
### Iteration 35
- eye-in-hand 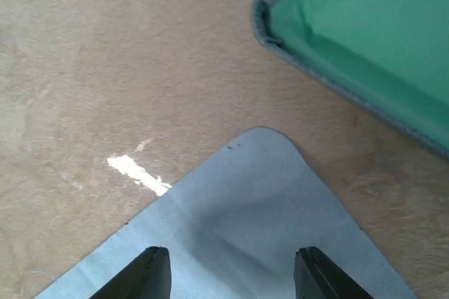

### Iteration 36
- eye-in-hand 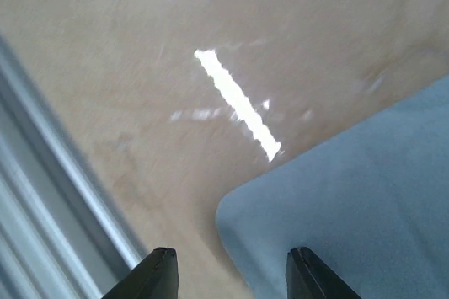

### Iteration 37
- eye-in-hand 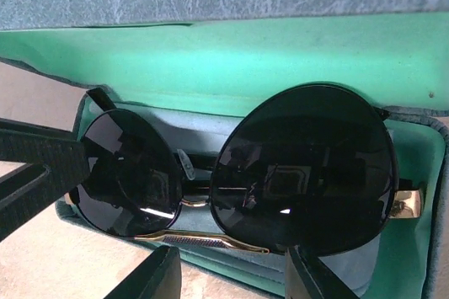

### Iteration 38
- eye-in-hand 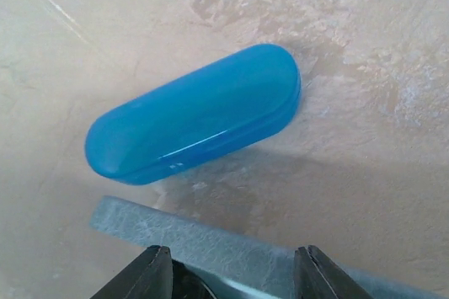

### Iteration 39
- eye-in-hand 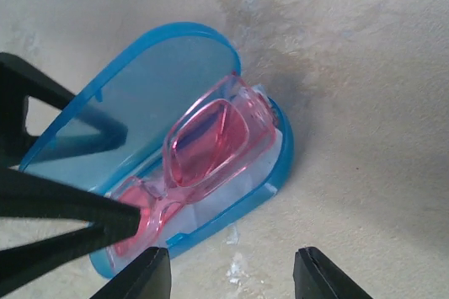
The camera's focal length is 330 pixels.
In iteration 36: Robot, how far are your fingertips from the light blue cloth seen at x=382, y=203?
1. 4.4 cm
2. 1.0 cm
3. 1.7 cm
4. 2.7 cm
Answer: 1
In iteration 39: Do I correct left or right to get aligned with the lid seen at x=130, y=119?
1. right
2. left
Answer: 2
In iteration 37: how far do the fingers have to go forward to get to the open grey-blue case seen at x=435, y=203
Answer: 0.6 cm
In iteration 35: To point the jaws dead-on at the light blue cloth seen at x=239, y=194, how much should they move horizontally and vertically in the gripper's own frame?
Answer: Right: 0.2 cm, then up: 1.6 cm
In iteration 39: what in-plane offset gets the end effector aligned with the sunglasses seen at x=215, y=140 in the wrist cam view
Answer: Left: 1.0 cm, then up: 0.2 cm
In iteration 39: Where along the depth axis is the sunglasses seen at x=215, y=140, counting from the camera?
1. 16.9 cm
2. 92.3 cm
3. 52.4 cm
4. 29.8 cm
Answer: 1
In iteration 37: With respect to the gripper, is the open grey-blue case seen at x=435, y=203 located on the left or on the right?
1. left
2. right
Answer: 2
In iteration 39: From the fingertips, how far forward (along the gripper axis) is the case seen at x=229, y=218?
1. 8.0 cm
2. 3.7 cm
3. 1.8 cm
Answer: 1
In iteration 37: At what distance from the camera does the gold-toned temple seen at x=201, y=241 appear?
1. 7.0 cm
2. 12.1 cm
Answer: 2
